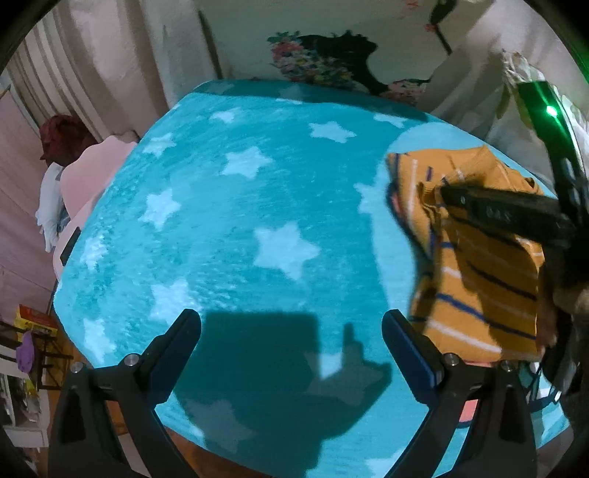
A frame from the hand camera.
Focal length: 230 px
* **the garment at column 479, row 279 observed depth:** 14.0 centimeters.
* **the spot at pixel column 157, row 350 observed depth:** 6.9 centimeters.
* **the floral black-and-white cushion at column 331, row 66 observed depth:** 23.5 centimeters.
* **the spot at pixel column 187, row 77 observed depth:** 31.4 centimeters.
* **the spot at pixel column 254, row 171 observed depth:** 23.1 centimeters.
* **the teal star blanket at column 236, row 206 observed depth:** 21.3 centimeters.
